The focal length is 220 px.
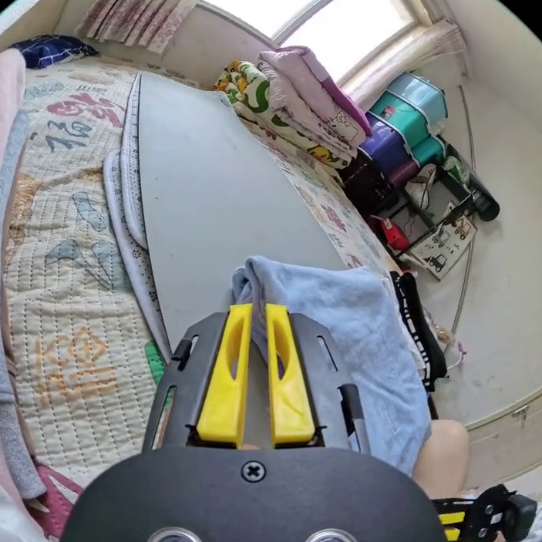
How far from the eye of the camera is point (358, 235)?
986 mm

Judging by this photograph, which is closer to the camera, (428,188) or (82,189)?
(82,189)

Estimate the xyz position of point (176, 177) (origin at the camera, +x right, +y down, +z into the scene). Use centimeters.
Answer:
(-15.1, -15.8, 32.3)

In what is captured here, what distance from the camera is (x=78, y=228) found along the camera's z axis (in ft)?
0.62

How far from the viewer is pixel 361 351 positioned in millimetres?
262

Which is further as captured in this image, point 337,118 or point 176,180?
point 337,118

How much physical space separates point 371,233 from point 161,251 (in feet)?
4.52

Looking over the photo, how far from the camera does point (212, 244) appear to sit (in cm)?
28.1

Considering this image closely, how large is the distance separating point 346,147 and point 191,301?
1.61 meters

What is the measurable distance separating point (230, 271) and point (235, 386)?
0.690ft

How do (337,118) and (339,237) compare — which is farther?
(337,118)

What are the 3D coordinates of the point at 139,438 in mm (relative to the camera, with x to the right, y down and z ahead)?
(-107, 132, 120)

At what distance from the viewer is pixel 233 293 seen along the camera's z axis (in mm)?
250

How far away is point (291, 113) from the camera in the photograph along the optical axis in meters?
1.05

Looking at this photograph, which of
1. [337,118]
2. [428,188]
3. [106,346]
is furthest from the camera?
[428,188]

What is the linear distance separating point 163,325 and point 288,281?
0.465 ft

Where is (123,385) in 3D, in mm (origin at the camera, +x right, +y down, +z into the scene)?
(-123, 92, 138)

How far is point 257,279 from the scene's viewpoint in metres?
0.23

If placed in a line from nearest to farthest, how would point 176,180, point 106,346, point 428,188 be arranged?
point 106,346
point 176,180
point 428,188

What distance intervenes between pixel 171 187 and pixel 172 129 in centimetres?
26.6

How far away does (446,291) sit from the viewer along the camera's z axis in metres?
1.89

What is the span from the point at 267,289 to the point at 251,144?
2.321 feet

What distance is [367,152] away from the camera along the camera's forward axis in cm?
172.7
